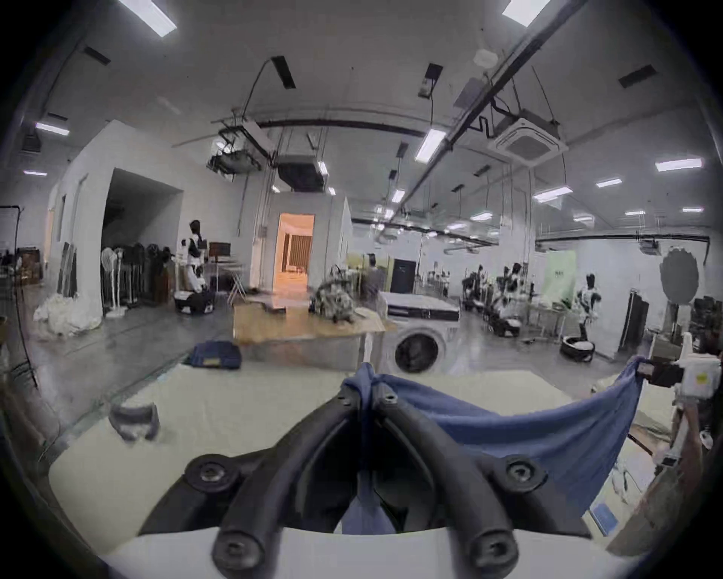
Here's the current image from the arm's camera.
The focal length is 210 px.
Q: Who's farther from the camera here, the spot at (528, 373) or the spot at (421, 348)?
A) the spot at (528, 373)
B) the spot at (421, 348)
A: B)
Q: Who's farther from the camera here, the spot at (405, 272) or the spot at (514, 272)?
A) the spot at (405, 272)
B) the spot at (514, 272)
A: A)
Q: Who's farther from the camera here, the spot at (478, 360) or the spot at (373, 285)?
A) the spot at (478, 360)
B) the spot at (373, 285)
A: B)
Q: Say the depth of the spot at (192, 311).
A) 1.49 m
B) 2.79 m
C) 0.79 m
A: B)
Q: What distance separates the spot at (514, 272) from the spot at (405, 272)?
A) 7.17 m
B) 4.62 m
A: B)
